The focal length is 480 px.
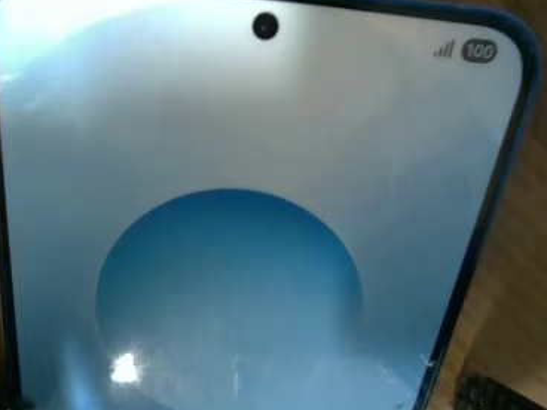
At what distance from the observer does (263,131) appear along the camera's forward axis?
75 mm

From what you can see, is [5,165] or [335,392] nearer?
[5,165]

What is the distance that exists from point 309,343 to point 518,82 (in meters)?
0.055

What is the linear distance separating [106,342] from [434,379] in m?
0.064

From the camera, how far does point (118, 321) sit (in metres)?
0.084

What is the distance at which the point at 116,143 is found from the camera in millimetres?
73

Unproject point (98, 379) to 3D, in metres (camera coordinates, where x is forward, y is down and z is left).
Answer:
(0.088, 0.033, 0.033)

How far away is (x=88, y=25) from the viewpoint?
0.068m

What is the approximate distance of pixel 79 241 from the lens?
0.256 ft

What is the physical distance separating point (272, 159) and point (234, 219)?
1.2 cm

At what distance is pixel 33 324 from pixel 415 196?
2.77 inches

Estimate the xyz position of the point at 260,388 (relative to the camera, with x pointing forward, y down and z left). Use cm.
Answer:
(9.2, 3.5, 0.3)

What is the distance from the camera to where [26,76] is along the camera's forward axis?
6.9 cm

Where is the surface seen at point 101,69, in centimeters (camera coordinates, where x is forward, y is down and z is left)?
(7.0, -2.0, 2.5)

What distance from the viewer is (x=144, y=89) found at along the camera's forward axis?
7.1 cm

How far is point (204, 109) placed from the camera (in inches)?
2.86

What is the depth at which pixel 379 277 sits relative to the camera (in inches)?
3.38

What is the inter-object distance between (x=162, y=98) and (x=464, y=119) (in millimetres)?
46
